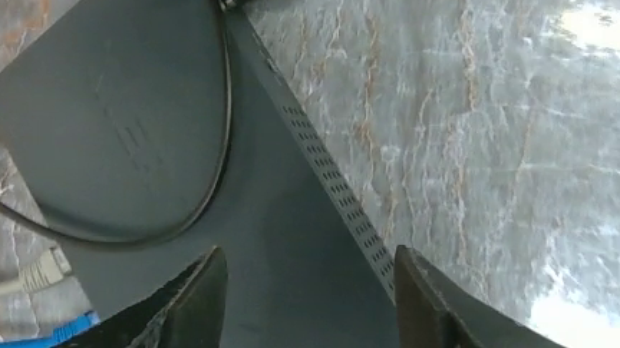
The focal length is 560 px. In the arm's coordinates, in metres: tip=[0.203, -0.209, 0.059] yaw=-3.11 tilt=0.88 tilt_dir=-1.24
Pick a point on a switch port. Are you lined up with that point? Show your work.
Switch port: at (333, 179)
Where the gripper would land if it went straight down: (338, 249)
Offset right in the picture ≈ -0.005 m
Offset up in the picture ≈ 0.021 m
Picture right, in the arm's axes = (cos(yaw), sin(yaw)) = (cos(-3.11), sin(-3.11)) = (-1.000, -0.032)
Picture up, in the arm's axes = (-sin(yaw), cos(yaw)) = (0.032, -1.000)
Move = offset right * picture right + offset up * picture up = -0.005 * (-1.000, -0.032) + 0.021 * (0.032, -1.000) = (0.006, -0.021) m
Goal = tip + move = (0.203, -0.209) + (0.006, -0.021) = (0.209, -0.230) m
Length of the move = sqrt(0.006^2 + (-0.021)^2) = 0.022 m
Lined up (within 0.02 m)? 0.022 >= 0.02, so no
